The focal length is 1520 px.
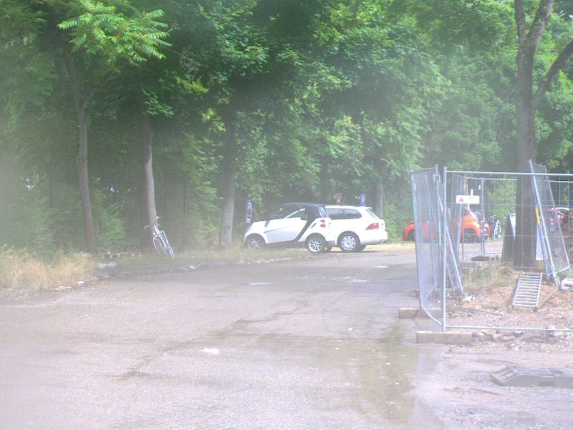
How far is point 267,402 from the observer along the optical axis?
12.9 meters

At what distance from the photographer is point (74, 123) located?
122 ft

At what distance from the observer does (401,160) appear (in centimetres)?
5946

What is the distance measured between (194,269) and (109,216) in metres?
2.19

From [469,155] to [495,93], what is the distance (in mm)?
3471

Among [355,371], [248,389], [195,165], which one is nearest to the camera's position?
[248,389]

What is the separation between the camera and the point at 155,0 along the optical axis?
28360mm

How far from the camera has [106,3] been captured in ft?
78.9

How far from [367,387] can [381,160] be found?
160 ft

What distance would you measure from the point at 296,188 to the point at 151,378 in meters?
39.4

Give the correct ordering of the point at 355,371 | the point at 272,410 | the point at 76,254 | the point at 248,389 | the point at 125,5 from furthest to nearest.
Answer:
the point at 76,254 → the point at 125,5 → the point at 355,371 → the point at 248,389 → the point at 272,410

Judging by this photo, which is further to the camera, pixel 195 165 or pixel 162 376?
pixel 195 165

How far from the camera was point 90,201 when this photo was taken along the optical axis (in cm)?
3245

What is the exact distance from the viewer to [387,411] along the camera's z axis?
1255 cm

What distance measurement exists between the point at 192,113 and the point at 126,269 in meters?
8.13

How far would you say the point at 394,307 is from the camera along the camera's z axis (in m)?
23.6

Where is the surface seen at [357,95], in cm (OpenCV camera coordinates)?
(182, -307, 3942)

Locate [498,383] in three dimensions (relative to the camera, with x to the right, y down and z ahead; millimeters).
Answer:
(1988, 1563, 14268)

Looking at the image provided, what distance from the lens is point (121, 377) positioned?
14.6m

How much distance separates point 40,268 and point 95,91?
5.49 m

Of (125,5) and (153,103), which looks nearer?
(125,5)

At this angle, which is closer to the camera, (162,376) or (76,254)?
(162,376)

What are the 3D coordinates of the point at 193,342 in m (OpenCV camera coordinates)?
(-1.13, 1.54, 18.39)
